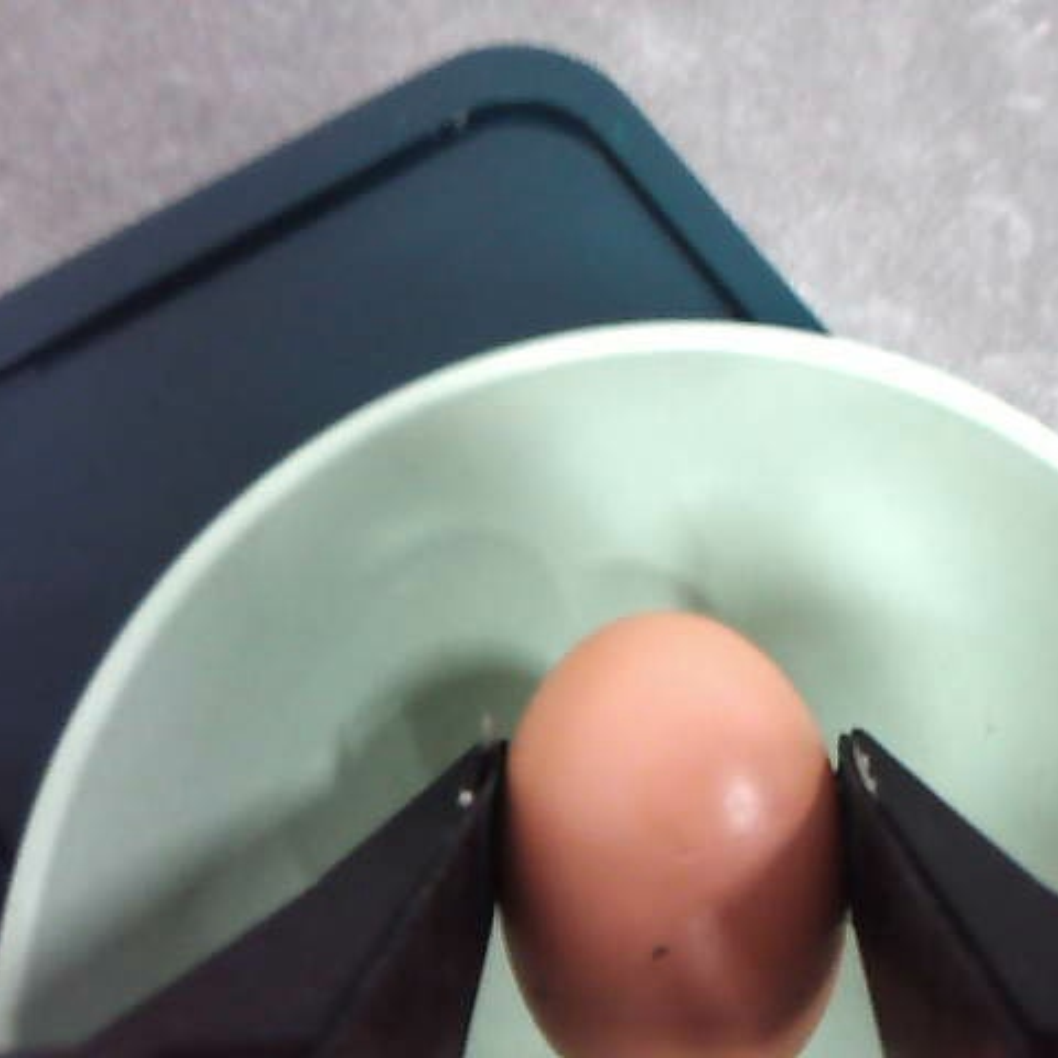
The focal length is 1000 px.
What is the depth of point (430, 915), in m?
0.092
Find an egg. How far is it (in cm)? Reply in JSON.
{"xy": [668, 847], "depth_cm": 9.7}
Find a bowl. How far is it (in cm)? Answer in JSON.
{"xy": [964, 594], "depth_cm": 13.7}
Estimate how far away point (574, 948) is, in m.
0.099
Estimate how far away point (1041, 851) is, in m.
0.134
